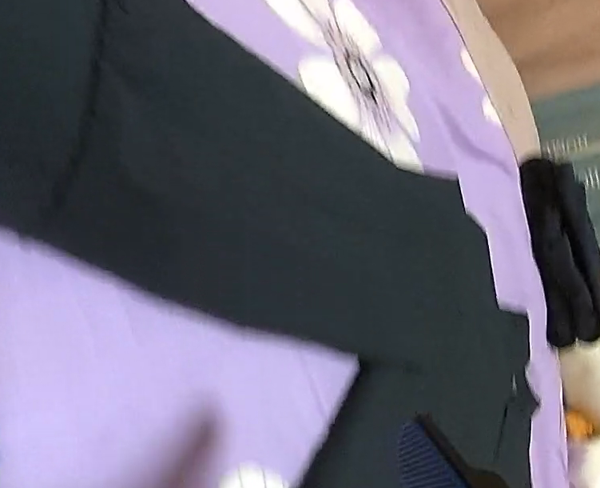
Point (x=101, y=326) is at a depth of 126 millimeters.
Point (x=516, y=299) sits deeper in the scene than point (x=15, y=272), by 611 millimeters.
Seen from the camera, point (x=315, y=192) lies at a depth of 233 millimeters.
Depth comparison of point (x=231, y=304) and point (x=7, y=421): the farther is point (x=231, y=304).
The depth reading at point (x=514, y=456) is 566 millimeters.
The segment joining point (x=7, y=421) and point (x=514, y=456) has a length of 638 millimeters.
